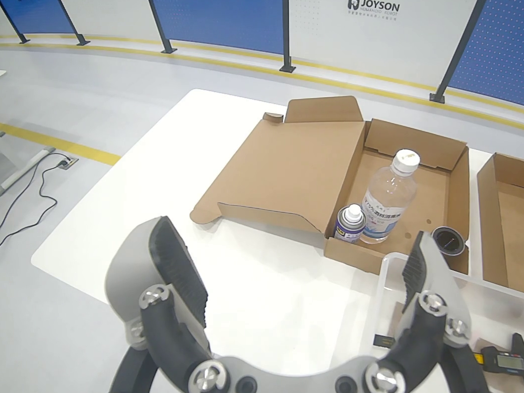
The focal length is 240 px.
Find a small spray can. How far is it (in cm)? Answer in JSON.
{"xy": [350, 226], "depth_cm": 34.3}
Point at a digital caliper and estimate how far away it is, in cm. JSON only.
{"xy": [506, 360], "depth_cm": 31.4}
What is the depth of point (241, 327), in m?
0.359
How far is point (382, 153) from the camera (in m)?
0.555
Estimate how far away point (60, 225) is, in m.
0.457
